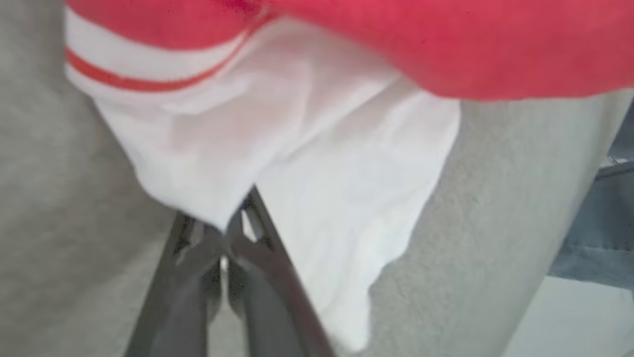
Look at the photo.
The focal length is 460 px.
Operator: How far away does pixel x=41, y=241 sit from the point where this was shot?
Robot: 3.6 inches
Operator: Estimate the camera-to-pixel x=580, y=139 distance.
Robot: 11.6 inches
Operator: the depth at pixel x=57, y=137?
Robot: 3.5 inches
